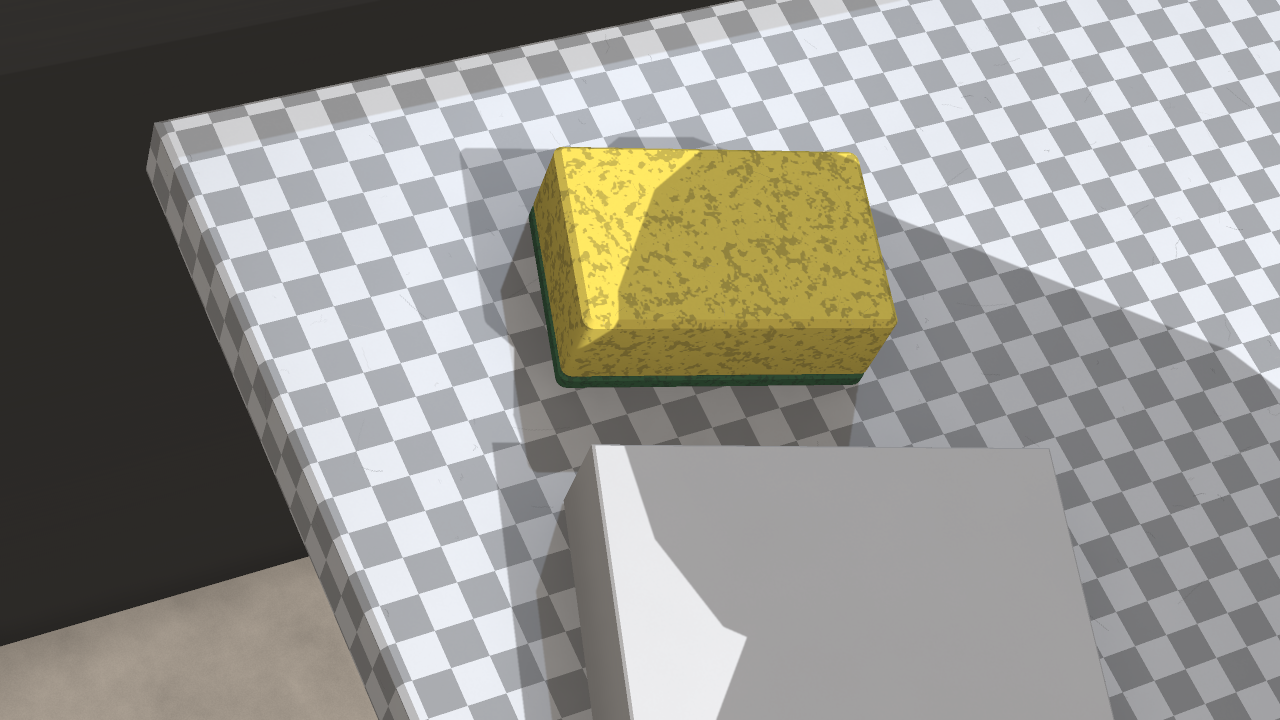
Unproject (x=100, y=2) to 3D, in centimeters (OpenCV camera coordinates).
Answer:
(-21.8, -14.4, 104.7)

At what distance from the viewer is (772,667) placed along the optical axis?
2.367 feet

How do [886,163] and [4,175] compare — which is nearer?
[886,163]

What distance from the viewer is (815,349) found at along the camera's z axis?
798 mm

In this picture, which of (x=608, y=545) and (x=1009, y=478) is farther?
(x=1009, y=478)

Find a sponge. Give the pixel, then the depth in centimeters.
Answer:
[708,268], 78.4 centimeters

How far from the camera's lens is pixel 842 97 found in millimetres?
884

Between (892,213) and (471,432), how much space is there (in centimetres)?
17.4

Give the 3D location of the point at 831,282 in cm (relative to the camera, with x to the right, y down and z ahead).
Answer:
(5.9, -2.4, 79.4)

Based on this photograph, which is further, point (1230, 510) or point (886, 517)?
point (1230, 510)

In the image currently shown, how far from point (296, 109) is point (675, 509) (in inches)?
7.45

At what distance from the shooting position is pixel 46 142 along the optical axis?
3.663ft

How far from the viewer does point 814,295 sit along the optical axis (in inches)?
31.09

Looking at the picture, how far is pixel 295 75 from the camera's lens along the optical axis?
1.155 meters

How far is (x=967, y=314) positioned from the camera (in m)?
0.850

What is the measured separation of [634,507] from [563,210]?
0.333 ft

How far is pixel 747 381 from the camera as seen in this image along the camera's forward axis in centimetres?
80.9
